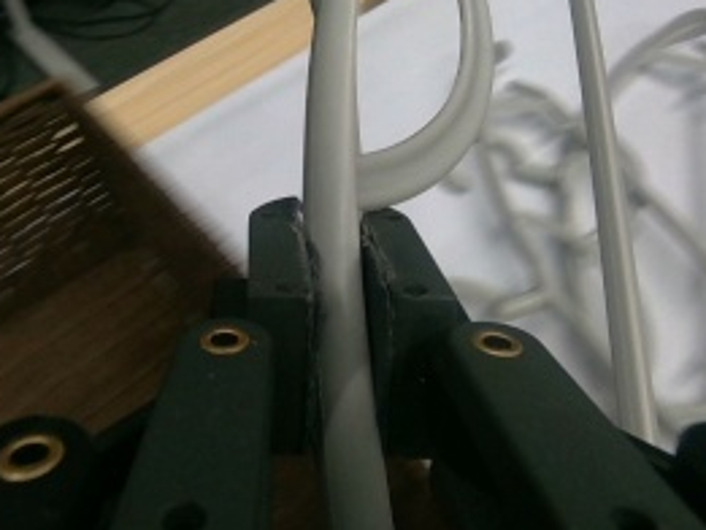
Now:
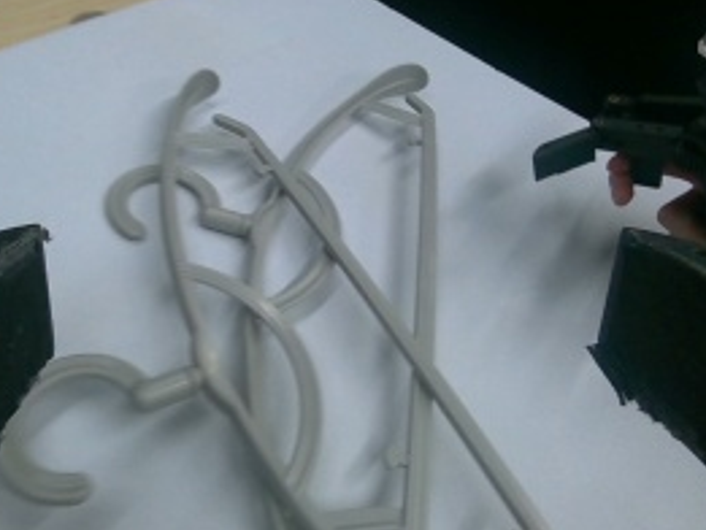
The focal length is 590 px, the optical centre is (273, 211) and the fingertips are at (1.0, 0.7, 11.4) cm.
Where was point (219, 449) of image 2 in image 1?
[563, 348]
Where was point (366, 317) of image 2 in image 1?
[673, 251]
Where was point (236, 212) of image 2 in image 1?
[542, 166]
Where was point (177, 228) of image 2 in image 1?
[498, 182]
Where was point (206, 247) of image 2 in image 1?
[522, 195]
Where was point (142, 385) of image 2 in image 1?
[500, 301]
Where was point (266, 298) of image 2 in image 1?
[582, 237]
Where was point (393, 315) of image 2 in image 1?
[705, 247]
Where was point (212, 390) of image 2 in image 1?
[556, 308]
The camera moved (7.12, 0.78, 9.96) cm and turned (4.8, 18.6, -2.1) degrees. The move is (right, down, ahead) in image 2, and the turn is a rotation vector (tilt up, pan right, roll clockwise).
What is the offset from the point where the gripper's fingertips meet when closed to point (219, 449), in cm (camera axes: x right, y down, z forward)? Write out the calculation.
In image 1: (563, 348)
Lens distortion: small
With the camera's turn undone = (563, 348) rotated by (-4.8, -18.6, 2.1) degrees = (350, 392)
Shift in x = 350 - 219 = 131 px
Pixels from centre = 350 - 273 = 77 px
Depth = (focal length * move right - pixels from centre * move ahead) / shift = (590 * 7.12 - 77 * 9.96) / 131 = (4200.8 - 766.92) / 131 = 3433.88 / 131 = 26.2 cm
Right of the camera = (x - centre x) * depth / focal length = (219 - 273) * 26.2 / 590 = -2.4 cm
Down from the camera = (y - centre y) * depth / focal length = (449 - 211) * 26.2 / 590 = 10.6 cm
From the fingertips = (right, down, depth) - fingertips = (-2.4, 10.6, 26.2) - (1.0, 0.7, 11.4) = (-3.4, 9.9, 14.8) cm
Between the fingers? no
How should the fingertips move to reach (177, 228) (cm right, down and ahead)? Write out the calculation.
In image 1: (498, 182)
Lens distortion: small
With the camera's turn undone = (498, 182) rotated by (-4.8, -18.6, 2.1) degrees = (296, 236)
Shift in x = 296 - 177 = 119 px
Pixels from centre = 296 - 273 = 23 px
Depth = (focal length * move right - pixels from centre * move ahead) / shift = (590 * 7.12 - 23 * 9.96) / 119 = (4200.8 - 229.08) / 119 = 3971.72 / 119 = 33.4 cm
Right of the camera = (x - centre x) * depth / focal length = (177 - 273) * 33.4 / 590 = -5.4 cm
Down from the camera = (y - centre y) * depth / focal length = (228 - 211) * 33.4 / 590 = 1.0 cm
From the fingertips = (right, down, depth) - fingertips = (-5.4, 1.0, 33.4) - (1.0, 0.7, 11.4) = (-6.4, 0.3, 22.0) cm
Between the fingers? no
